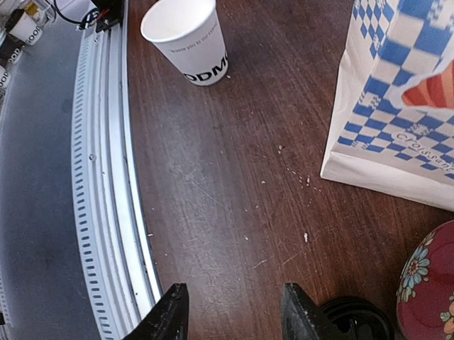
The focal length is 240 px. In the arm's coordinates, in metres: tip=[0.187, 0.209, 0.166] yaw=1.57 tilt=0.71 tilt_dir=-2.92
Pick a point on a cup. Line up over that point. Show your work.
Cup: pixel (172, 30)
Where the gripper would land: (263, 258)
Gap right in the picture ~ -0.075 m
Gap up in the picture ~ 0.237 m
Picture right, in the arm's axes = (cos(yaw), sin(yaw)) = (cos(1.57), sin(1.57)) = (0.001, 1.000)
Picture up, in the arm's axes = (-sin(yaw), cos(yaw)) = (-1.000, 0.001)
Move = gap right * picture right + gap up * picture up = -0.075 * (0.001, 1.000) + 0.237 * (-1.000, 0.001) = (-0.237, -0.075) m
New position = tip + move = (0.187, 0.209) + (-0.237, -0.075) = (-0.050, 0.134) m
Distance to move = sqrt((-0.237)**2 + (-0.075)**2) = 0.249 m
Lined up before the move (within 0.02 m)? 0.249 >= 0.02, so no
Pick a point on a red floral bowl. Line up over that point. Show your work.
Red floral bowl: pixel (426, 285)
Where the gripper would land: (263, 258)
Gap right in the picture ~ 0.190 m
Gap up in the picture ~ -0.053 m
Picture right, in the arm's axes = (cos(yaw), sin(yaw)) = (cos(1.57), sin(1.57)) = (0.001, 1.000)
Picture up, in the arm's axes = (-sin(yaw), cos(yaw)) = (-1.000, 0.001)
Move = gap right * picture right + gap up * picture up = 0.190 * (0.001, 1.000) + (-0.053) * (-1.000, 0.001) = (0.053, 0.190) m
New position = tip + move = (0.187, 0.209) + (0.053, 0.190) = (0.240, 0.399) m
Distance to move = sqrt(0.053**2 + 0.190**2) = 0.197 m
Lined up before the move (within 0.02 m)? 0.197 >= 0.02, so no
